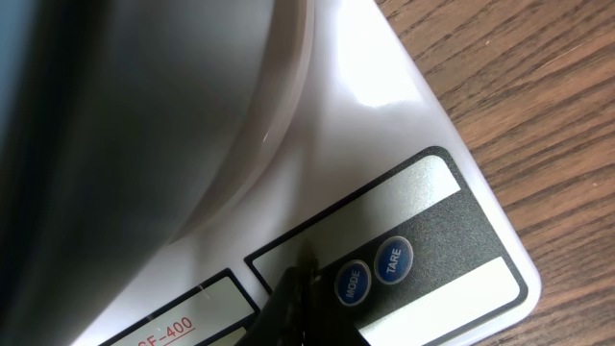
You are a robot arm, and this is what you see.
Give me the range from the camera to the spot at pixel (x=98, y=104).
Answer:
86 millimetres.
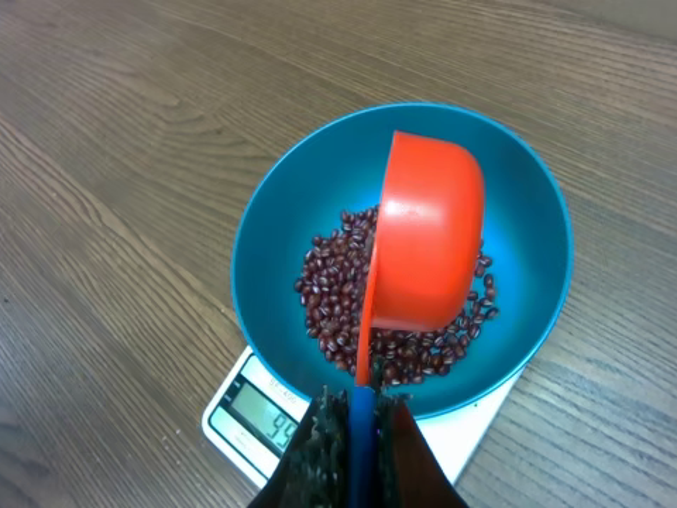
Give me the range from the camera to the spot at pixel (x=219, y=449).
Answer:
312 millimetres.
